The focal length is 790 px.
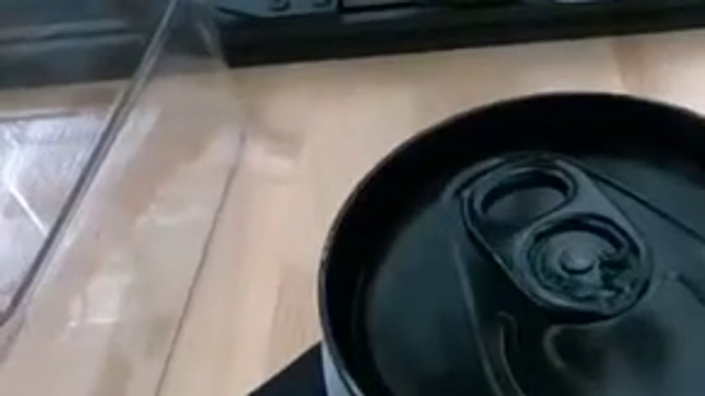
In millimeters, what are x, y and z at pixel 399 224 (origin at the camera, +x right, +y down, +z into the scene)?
(6, 3, 89)

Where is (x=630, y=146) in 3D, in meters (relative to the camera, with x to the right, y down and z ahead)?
(0.033, -0.006, 0.090)

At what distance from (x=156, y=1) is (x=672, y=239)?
34.5 centimetres

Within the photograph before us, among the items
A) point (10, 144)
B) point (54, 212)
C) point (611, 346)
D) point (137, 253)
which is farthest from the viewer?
point (10, 144)

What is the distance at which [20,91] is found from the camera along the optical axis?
43.3 cm

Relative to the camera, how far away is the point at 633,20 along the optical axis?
371 millimetres

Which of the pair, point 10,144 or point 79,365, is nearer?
point 79,365

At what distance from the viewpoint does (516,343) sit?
76mm

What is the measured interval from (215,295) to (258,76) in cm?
14.0

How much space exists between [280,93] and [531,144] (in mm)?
306

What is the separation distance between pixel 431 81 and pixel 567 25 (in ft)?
0.239

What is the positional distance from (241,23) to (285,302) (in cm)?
16.5

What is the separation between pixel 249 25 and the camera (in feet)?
1.315

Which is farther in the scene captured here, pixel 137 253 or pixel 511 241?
pixel 137 253

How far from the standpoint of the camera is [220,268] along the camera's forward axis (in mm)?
314

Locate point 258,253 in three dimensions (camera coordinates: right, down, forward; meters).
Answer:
(-0.034, 0.022, 0.315)

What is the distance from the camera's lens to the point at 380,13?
39.1 centimetres

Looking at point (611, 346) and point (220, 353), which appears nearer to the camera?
point (611, 346)

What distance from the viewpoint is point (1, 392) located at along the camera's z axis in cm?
29.1

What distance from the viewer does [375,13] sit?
392mm

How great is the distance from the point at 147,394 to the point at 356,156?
129mm

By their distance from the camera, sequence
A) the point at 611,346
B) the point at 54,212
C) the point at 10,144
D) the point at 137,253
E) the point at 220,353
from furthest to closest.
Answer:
the point at 10,144
the point at 54,212
the point at 137,253
the point at 220,353
the point at 611,346

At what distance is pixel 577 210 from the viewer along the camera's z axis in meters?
0.083
